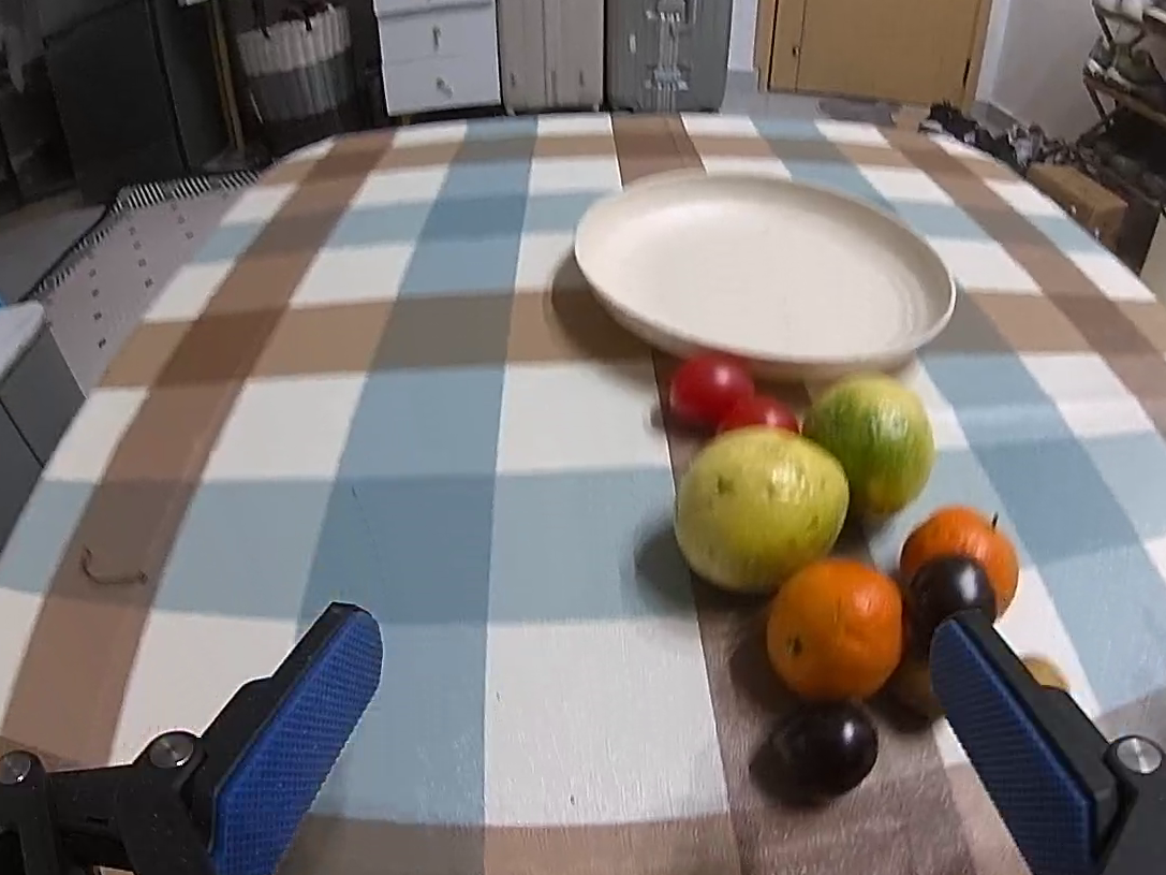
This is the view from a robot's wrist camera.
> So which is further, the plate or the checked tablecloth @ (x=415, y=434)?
the plate
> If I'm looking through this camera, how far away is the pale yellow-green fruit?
8.2 in
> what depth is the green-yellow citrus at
9.4 in
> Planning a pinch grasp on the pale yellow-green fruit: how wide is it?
2.3 in
